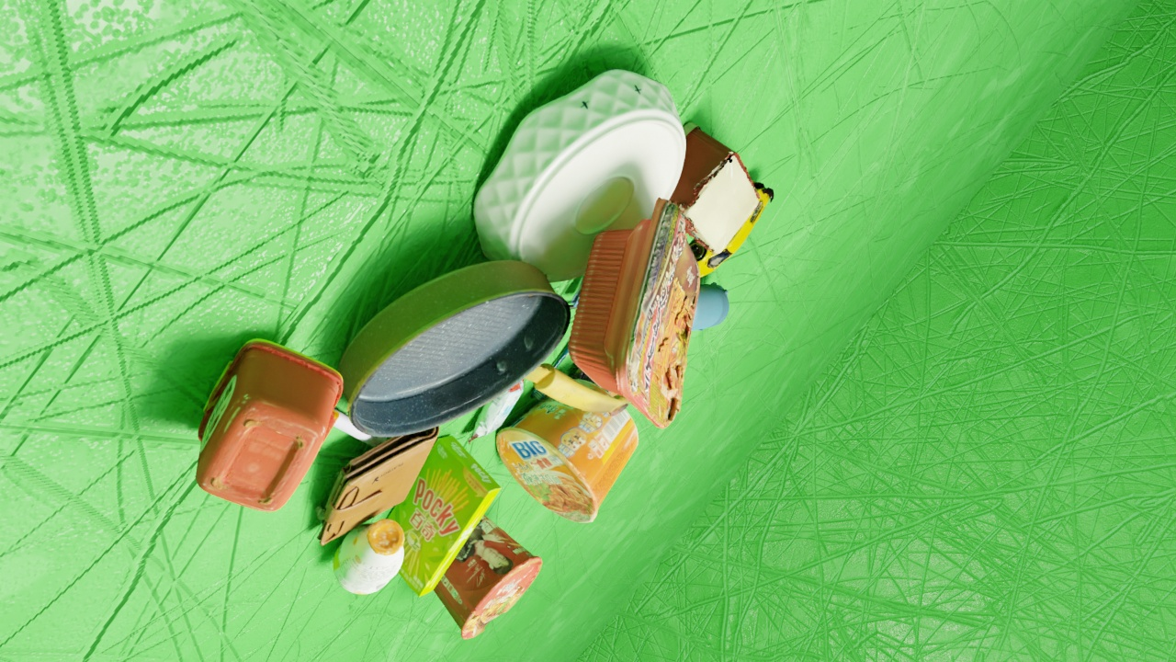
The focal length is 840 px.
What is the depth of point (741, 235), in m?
1.056
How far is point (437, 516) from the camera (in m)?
0.885
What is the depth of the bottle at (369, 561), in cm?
84.1
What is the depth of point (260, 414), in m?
0.518
